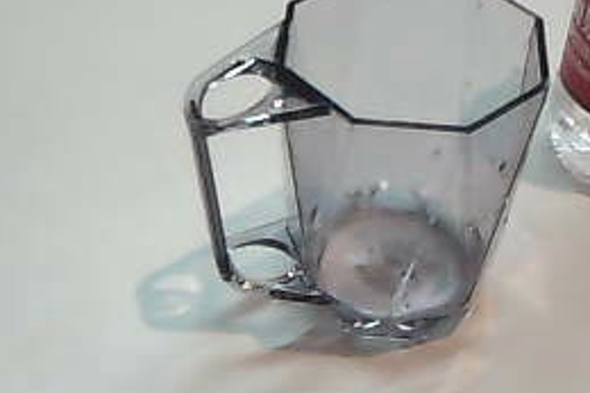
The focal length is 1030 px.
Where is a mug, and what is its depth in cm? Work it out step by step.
Pixel: (405, 78)
Edge pixels: (194, 82), (510, 187)
Size in pixels = √((510 − 194)² + (187 − 82)²) = 333 px
Real size ≈ 9.9 cm
Distance = focal length × real size / size in pixels = 1030 × 9.9 / 333 = 30.6 cm
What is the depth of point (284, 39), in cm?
29.8
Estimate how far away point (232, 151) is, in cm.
41.6
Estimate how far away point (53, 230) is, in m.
0.384
